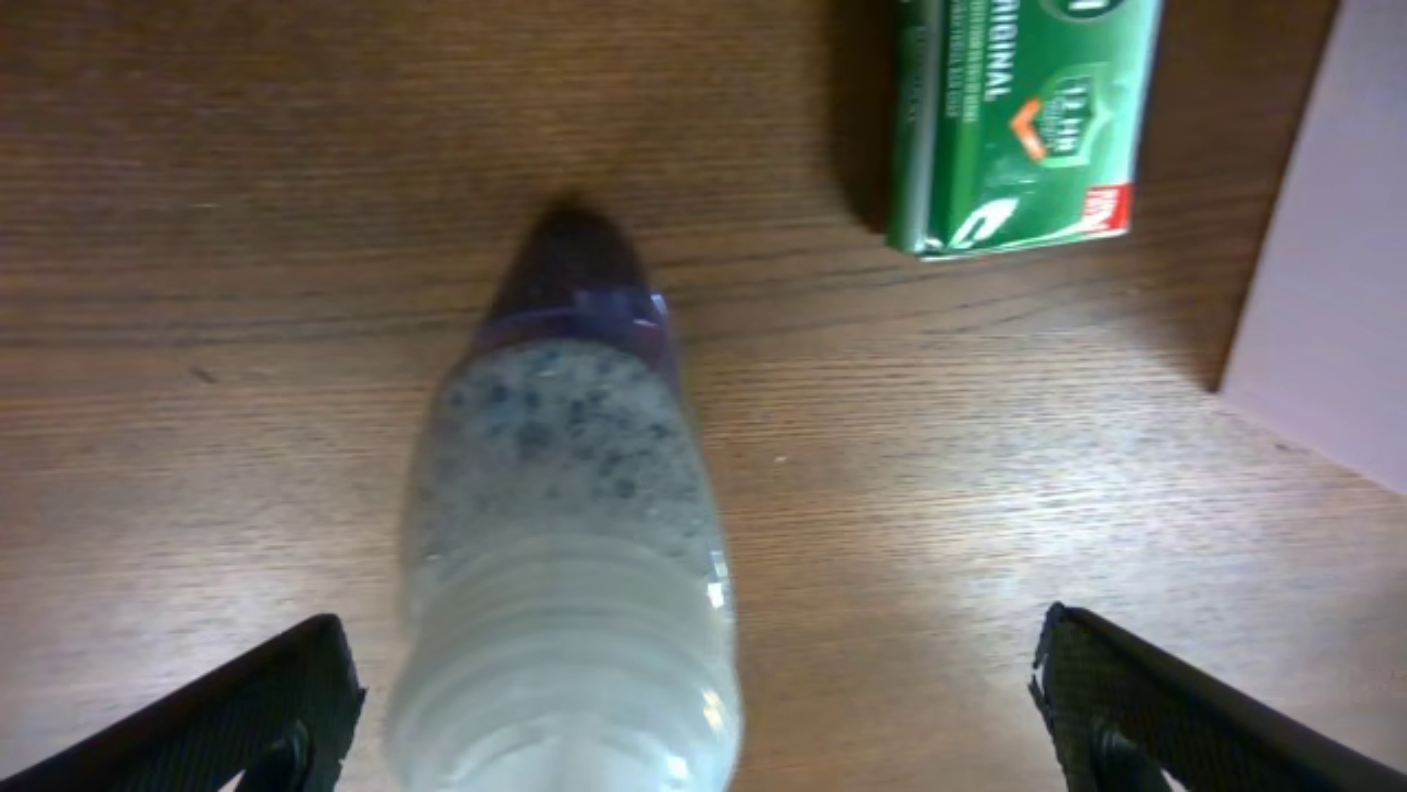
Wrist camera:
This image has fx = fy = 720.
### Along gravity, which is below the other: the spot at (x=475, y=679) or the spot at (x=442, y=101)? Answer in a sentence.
It's the spot at (x=442, y=101).

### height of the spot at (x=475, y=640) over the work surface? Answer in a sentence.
It's 122 mm up.

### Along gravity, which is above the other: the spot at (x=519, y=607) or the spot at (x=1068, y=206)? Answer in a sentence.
The spot at (x=519, y=607) is higher.

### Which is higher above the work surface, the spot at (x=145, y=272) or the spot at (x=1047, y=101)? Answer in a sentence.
It's the spot at (x=1047, y=101).

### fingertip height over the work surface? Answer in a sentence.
The drop is 112 mm.

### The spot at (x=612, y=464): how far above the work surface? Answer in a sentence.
Its height is 104 mm.

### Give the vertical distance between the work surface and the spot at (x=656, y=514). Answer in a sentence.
Its height is 108 mm.

